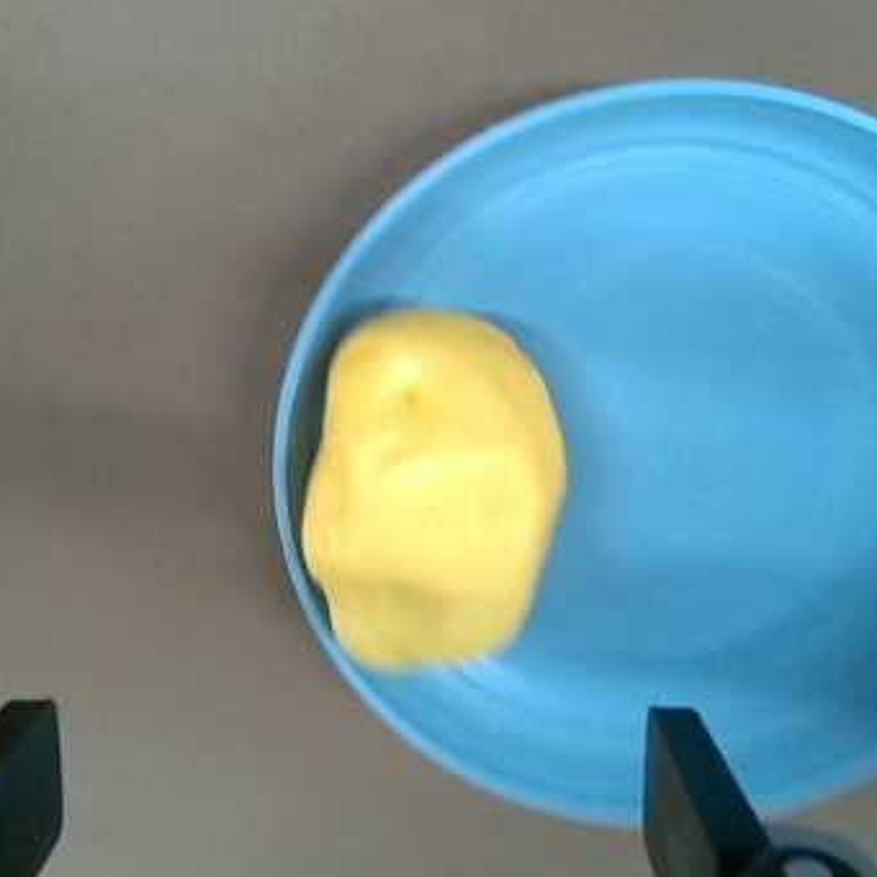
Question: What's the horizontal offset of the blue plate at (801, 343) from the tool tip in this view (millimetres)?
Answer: right: 108mm

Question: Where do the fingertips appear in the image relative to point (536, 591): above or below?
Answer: below

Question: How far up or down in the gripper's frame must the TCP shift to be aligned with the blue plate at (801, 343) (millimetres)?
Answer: up: 55mm

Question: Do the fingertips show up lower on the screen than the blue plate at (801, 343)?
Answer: yes

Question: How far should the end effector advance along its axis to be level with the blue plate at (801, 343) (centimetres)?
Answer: roughly 9.9cm

